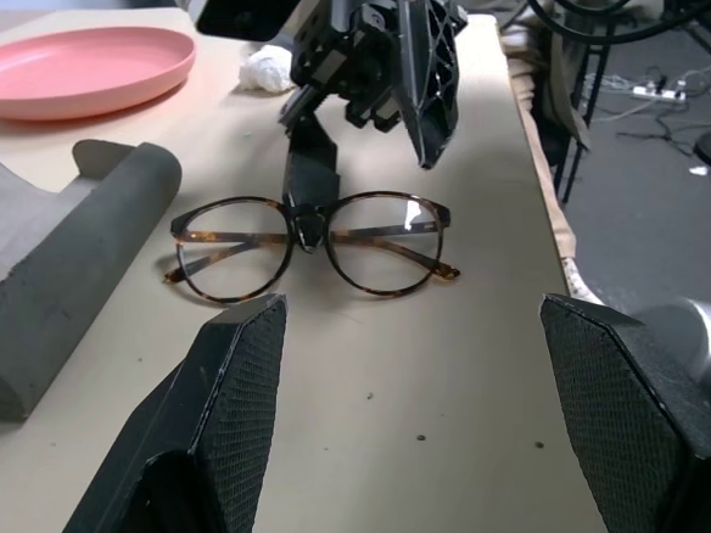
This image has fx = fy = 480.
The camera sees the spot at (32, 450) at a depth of 16.3 centimeters.
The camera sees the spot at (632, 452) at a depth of 6.6 centimeters.
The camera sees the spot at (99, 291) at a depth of 20.7 centimeters.
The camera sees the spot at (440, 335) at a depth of 19.5 centimeters.
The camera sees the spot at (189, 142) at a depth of 34.6 centimeters.
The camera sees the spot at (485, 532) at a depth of 13.4 centimeters.
